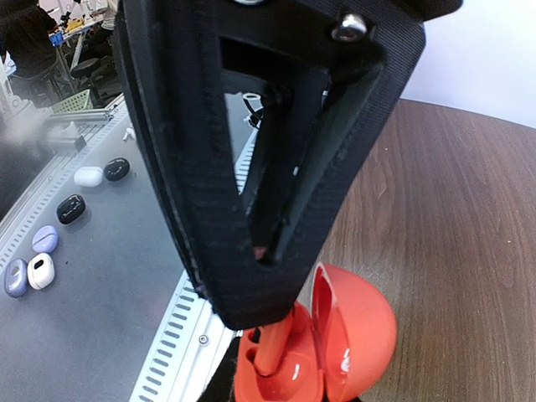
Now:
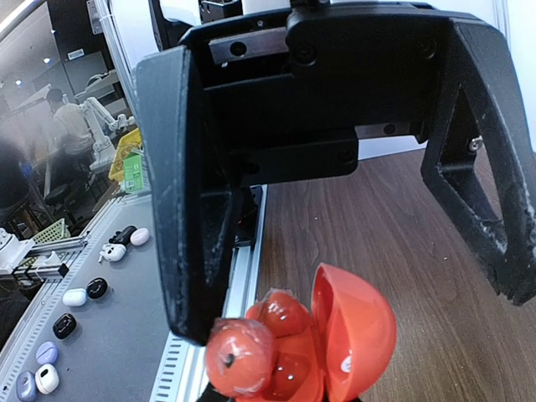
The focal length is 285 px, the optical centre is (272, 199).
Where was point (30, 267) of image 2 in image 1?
[43, 137]
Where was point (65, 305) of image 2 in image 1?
[76, 184]
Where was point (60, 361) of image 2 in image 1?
[59, 251]
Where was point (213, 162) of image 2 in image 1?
moved
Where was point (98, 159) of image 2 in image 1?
hidden
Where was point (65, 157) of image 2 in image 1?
[100, 32]
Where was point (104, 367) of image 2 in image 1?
[110, 267]
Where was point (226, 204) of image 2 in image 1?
moved
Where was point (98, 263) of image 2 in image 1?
[122, 141]
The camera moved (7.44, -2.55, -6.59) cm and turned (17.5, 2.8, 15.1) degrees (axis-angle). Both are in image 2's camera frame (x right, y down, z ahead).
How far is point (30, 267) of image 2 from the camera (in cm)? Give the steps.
In image 1: (43, 137)
Lens distortion: too large to triangulate
Estimated depth ≈ 58.4 cm
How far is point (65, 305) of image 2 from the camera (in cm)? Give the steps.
In image 1: (76, 184)
Lens distortion: too large to triangulate
Estimated depth ≈ 46.4 cm
